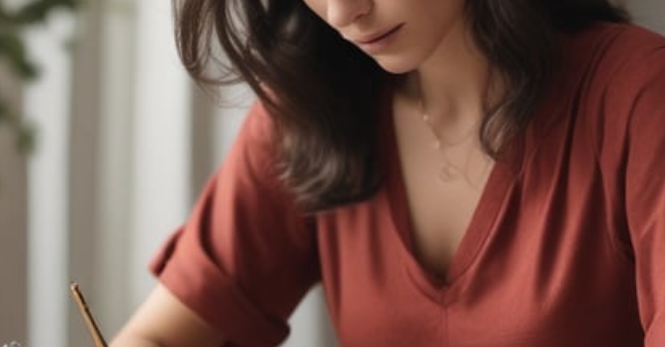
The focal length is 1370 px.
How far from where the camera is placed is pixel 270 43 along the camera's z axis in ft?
4.76

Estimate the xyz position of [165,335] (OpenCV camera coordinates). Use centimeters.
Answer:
(-18, 17, 147)

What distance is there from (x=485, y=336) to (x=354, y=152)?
10.0 inches

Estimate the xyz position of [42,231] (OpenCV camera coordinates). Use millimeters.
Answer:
(-396, 78, 1882)

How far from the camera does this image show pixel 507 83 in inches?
52.8

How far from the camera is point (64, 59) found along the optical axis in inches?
74.1

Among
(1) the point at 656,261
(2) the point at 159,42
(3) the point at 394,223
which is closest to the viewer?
(1) the point at 656,261

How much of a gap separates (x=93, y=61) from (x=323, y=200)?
582mm

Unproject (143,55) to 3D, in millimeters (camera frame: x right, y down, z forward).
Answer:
(-267, -167, 1935)

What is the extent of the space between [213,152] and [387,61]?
722mm

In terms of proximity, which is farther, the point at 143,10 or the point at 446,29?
the point at 143,10

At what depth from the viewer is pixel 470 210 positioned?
1.39 meters

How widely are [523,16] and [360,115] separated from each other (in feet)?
0.88

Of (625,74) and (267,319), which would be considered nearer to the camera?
(625,74)

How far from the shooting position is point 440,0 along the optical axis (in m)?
1.26

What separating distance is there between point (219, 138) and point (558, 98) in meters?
0.72

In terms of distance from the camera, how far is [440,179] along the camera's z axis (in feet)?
4.70

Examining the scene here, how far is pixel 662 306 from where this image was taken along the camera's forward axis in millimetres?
1156

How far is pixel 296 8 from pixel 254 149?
0.17 m

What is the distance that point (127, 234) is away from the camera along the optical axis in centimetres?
195

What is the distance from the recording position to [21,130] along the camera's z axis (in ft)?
5.81

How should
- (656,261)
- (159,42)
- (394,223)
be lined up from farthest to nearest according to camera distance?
(159,42), (394,223), (656,261)

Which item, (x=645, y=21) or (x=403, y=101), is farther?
(x=645, y=21)
